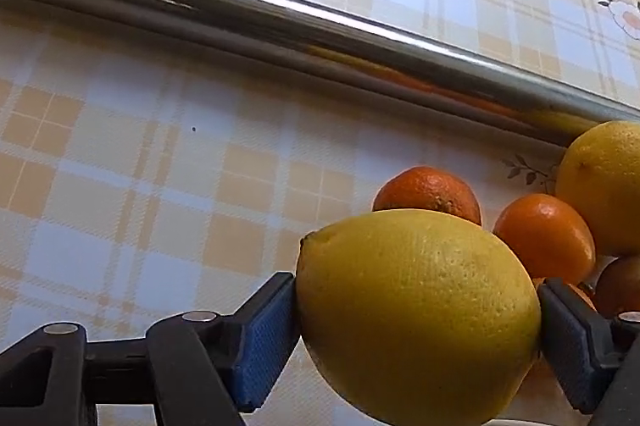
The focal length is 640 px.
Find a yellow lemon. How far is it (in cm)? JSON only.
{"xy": [418, 314], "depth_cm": 11.9}
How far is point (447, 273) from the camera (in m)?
0.123
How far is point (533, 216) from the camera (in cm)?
22.3
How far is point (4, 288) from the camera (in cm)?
16.0
